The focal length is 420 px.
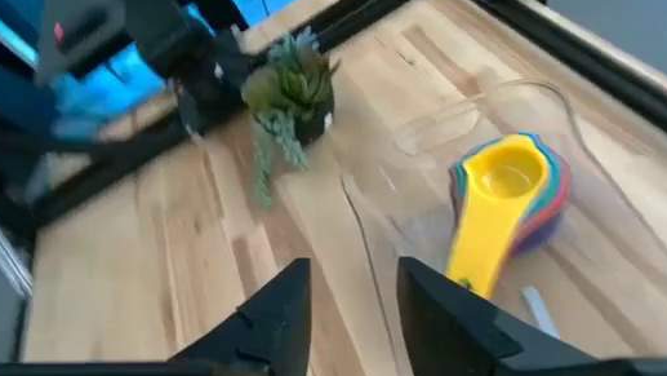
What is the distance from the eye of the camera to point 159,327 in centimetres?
45.2

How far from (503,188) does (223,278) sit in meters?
0.302

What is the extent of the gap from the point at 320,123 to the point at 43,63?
735 millimetres

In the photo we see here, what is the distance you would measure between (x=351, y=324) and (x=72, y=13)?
0.940 metres

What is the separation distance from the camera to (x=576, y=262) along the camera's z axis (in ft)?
1.091

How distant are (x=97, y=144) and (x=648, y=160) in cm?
64.7

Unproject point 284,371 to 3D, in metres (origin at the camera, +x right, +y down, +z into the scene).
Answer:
(-0.008, 0.028, 0.063)

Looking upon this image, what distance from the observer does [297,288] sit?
0.271 ft

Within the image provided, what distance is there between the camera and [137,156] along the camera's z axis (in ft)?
2.034

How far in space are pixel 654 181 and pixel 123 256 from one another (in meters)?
0.579

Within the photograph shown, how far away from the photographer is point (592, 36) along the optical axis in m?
0.439

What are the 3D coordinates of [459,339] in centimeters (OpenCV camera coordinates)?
(2.1, 2.5, 6.9)

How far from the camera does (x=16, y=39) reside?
2931 millimetres

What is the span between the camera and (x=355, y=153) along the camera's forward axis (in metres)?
0.486

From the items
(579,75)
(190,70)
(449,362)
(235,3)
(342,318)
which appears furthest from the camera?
(235,3)

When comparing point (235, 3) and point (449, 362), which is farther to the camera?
point (235, 3)

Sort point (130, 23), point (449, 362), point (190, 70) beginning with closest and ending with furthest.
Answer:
point (449, 362) → point (130, 23) → point (190, 70)

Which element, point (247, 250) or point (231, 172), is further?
point (231, 172)

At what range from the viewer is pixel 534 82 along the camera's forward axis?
44.6 cm

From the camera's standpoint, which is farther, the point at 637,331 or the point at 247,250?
the point at 247,250

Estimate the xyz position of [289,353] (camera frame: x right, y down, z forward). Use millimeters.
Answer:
(-7, 27, 67)

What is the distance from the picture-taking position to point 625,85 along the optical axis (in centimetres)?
39.4

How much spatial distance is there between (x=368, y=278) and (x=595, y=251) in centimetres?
18.6
